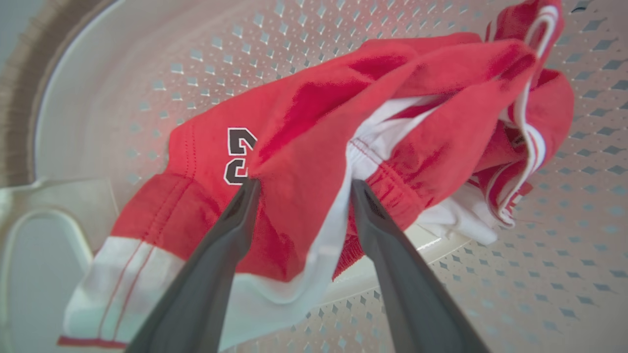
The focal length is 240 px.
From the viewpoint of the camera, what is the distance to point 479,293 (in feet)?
0.540

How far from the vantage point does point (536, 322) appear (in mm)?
129

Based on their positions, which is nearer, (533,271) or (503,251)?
(533,271)

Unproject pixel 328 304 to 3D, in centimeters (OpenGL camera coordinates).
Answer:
(1.3, -11.7, -20.4)

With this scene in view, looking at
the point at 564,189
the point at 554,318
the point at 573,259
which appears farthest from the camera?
the point at 564,189

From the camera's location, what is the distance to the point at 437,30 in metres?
0.181

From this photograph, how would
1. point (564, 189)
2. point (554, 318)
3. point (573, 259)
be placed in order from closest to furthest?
point (554, 318), point (573, 259), point (564, 189)

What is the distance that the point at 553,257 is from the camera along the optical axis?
0.156 m

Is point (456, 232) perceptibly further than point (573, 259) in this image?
Yes

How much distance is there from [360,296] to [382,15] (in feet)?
0.708

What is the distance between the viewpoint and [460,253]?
20.2 cm

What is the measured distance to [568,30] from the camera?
0.136 m

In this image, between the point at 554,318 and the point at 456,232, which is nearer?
the point at 554,318

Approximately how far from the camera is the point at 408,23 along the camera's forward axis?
0.176 metres

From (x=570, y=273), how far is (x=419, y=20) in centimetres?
19.6

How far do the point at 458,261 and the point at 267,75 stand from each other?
0.685ft

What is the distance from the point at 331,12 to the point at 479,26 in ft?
0.391

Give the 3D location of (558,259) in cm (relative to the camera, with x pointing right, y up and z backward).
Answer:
(16.3, -6.1, -15.2)

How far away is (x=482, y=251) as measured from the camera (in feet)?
0.633

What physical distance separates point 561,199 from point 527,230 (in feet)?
0.110

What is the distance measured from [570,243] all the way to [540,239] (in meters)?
0.018

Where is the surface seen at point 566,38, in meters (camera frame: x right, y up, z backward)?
(0.157, 0.081, -0.139)

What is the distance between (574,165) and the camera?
167 millimetres
